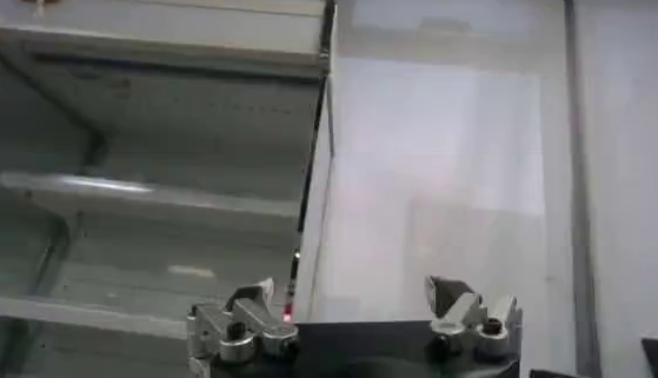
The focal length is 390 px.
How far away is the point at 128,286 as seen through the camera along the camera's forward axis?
137.1 cm

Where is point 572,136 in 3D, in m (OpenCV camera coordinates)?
(1.103, -0.239, 1.726)

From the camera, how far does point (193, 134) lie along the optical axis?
4.987 ft

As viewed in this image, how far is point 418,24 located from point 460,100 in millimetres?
472

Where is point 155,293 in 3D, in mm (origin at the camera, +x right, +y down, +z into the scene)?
(-603, 366, 1360)

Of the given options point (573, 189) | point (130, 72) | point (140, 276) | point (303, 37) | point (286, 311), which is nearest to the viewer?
point (286, 311)

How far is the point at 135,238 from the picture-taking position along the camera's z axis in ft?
4.701

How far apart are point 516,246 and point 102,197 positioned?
1.516 metres

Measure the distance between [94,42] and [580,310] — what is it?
1910 mm

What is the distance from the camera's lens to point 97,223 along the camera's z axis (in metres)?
1.458

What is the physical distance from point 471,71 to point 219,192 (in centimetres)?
129.2

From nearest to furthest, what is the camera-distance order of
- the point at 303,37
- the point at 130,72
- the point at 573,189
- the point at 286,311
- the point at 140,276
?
1. the point at 286,311
2. the point at 303,37
3. the point at 130,72
4. the point at 140,276
5. the point at 573,189

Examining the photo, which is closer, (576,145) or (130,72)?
(130,72)

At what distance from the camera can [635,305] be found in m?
1.510

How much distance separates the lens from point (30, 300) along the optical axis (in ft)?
3.251

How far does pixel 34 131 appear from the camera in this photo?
1284 millimetres

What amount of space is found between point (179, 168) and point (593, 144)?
1792mm

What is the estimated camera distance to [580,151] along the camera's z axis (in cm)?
169.6

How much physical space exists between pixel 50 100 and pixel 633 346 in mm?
2330

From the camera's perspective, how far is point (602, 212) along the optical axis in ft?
5.339

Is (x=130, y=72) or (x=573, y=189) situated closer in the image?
(x=130, y=72)

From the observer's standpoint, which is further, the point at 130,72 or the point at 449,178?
the point at 449,178

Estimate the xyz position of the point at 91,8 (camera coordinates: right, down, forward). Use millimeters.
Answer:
(-637, -481, 1081)
